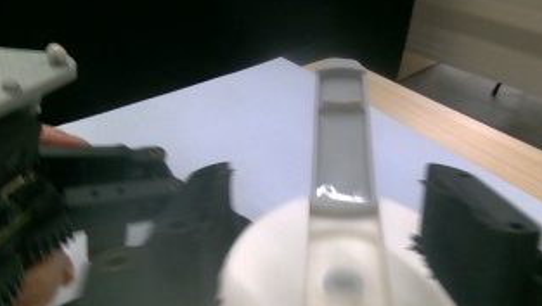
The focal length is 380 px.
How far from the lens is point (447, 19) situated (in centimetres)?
140.9

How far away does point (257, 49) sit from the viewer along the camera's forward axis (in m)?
0.886

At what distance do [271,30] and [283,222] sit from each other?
0.815 m

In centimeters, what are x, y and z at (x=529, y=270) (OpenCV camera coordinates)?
(4.7, 2.2, 6.5)

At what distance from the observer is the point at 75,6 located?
0.628 meters

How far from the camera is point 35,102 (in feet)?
0.398

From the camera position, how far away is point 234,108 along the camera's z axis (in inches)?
17.04

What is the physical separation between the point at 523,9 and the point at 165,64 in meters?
1.139

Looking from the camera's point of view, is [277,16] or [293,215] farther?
[277,16]

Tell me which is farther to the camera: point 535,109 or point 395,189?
point 535,109

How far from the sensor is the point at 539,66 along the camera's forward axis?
120.6cm

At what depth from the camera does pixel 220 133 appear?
0.392m

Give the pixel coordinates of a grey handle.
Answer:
(343,142)

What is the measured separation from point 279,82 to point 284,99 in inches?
1.84

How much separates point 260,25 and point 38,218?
31.11 inches

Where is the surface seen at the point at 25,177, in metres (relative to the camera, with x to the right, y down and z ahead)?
(-0.088, 0.009, 0.140)

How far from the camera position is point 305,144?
1.203 feet

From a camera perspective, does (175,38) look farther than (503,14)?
No
